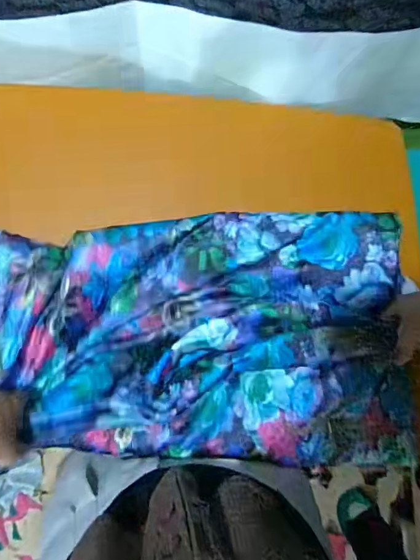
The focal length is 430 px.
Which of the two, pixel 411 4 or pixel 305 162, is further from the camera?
pixel 305 162

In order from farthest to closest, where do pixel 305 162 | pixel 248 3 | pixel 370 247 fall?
1. pixel 305 162
2. pixel 370 247
3. pixel 248 3

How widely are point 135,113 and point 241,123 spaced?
23.1 centimetres

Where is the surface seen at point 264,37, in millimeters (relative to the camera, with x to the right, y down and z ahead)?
(76, -338, 562)

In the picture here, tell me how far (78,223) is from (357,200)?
58.9 cm

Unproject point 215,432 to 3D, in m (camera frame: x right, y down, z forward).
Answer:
(0.003, 0.169, 0.537)

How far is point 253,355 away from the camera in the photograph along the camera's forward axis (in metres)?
0.524

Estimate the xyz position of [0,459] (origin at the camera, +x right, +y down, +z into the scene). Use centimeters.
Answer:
(-18.5, 15.4, 39.5)

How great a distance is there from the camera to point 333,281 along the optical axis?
0.574m

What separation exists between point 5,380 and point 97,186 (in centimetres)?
54.8

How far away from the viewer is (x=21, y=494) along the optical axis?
1159 millimetres

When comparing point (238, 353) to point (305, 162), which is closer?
point (238, 353)

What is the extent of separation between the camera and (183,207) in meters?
0.996

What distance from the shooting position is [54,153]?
2.839 ft

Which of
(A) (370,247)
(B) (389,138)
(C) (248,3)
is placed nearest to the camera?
(C) (248,3)

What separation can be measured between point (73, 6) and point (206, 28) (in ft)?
0.636

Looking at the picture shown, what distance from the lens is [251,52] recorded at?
1.913 feet

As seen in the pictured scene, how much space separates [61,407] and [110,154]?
616mm

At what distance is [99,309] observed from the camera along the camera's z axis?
21.27 inches

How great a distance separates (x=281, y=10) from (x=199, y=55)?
168 mm

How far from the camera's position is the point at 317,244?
0.572 meters

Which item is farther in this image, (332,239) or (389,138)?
(389,138)

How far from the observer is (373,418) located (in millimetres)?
574
